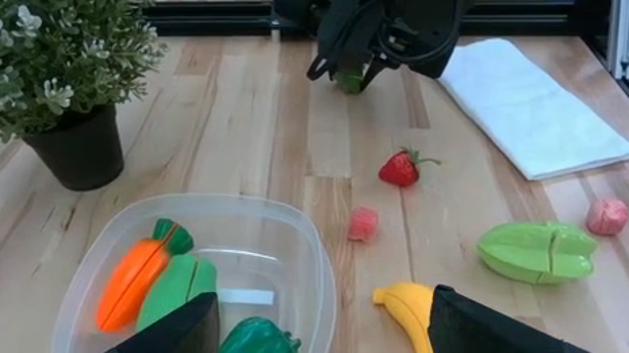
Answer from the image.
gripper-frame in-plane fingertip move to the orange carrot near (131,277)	left 11 cm, down 8 cm
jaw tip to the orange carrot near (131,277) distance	22 cm
